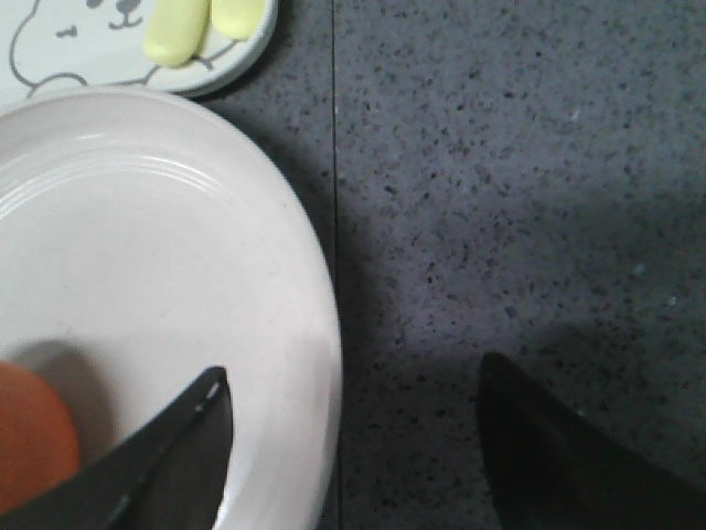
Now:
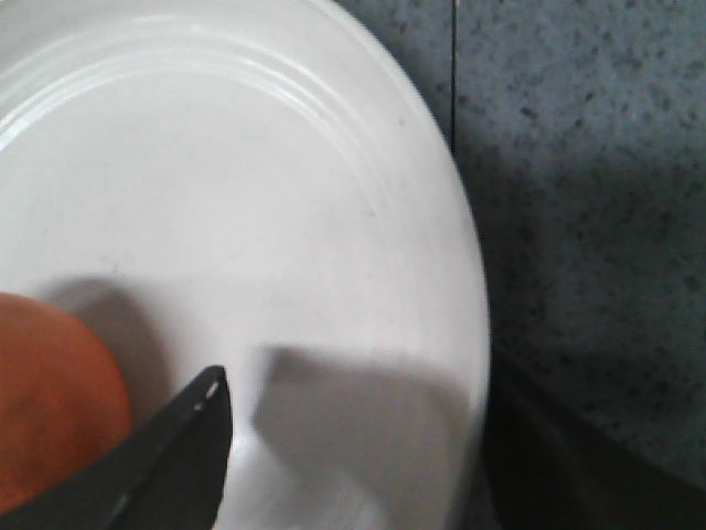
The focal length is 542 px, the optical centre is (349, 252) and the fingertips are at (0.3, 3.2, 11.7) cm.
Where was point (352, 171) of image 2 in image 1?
[256, 241]
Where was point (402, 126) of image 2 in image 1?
[285, 207]
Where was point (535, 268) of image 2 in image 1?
[398, 308]
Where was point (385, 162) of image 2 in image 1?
[278, 234]
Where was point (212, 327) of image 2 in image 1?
[147, 374]
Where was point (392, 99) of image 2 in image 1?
[275, 191]
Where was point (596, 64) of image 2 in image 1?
[437, 152]
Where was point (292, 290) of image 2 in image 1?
[211, 338]
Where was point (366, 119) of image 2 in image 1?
[262, 203]
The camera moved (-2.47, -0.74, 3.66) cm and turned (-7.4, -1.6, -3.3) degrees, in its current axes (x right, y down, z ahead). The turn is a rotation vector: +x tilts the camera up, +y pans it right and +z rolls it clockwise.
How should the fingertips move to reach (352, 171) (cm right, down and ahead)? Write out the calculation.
In image 1: (256, 241)
Lens distortion: small
With the camera's turn undone = (256, 241) rotated by (7.4, 1.6, 3.3) degrees = (273, 166)
Shift in x = 273 − 352 = -79 px
Pixels from centre = 273 − 349 = -76 px
Depth = (focal length × move right − pixels from centre × move ahead) ÷ shift = (542 × (-2.47) − (-76) × 3.66) ÷ (-79) = (-1338.74 − (-278.16)) ÷ (-79) = -1060.58 ÷ (-79) = 13.4 cm
Right of the camera = (x − centre x) × depth ÷ focal length = (352 − 349) × 13.4 ÷ 542 = 0.1 cm
Down from the camera = (y − centre y) × depth ÷ focal length = (171 − 252) × 13.4 ÷ 542 = -2.0 cm
From the fingertips = (right, down, depth) − fingertips = (0.1, -2.0, 13.4) − (0.3, 3.2, 11.7) = (-0.2, -5.2, 1.7) cm
Would the fingertips close on that exact spot? no
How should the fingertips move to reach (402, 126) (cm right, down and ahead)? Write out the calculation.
In image 1: (285, 207)
Lens distortion: small
With the camera's turn undone = (285, 207) rotated by (7.4, 1.6, 3.3) degrees = (304, 132)
Shift in x = 304 − 402 = -98 px
Pixels from centre = 304 − 349 = -45 px
Depth = (focal length × move right − pixels from centre × move ahead) ÷ shift = (542 × (-2.47) − (-45) × 3.66) ÷ (-98) = (-1338.74 − (-164.7)) ÷ (-98) = -1174.04 ÷ (-98) = 12.0 cm
Right of the camera = (x − centre x) × depth ÷ focal length = (402 − 349) × 12.0 ÷ 542 = 1.2 cm
Down from the camera = (y − centre y) × depth ÷ focal length = (126 − 252) × 12.0 ÷ 542 = -2.8 cm
From the fingertips = (right, down, depth) − fingertips = (1.2, -2.8, 12.0) − (0.3, 3.2, 11.7) = (0.9, -6.0, 0.3) cm
Would the fingertips close on that exact spot? no
